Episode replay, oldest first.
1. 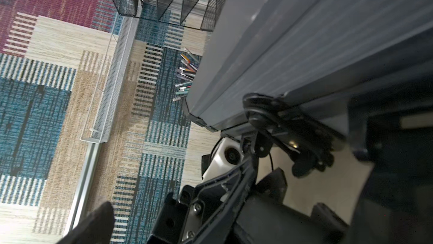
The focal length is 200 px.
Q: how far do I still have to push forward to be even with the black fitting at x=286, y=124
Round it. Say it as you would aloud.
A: Four centimetres
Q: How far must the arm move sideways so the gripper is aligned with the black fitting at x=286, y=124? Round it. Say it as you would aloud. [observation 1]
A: Right: four centimetres
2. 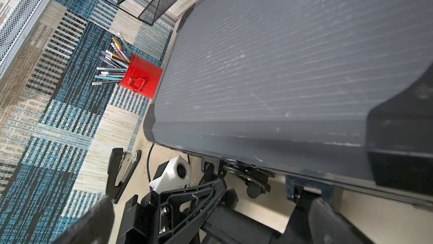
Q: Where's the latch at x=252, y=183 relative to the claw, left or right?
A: Right
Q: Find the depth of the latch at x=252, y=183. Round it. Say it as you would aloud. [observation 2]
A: Twenty-one centimetres
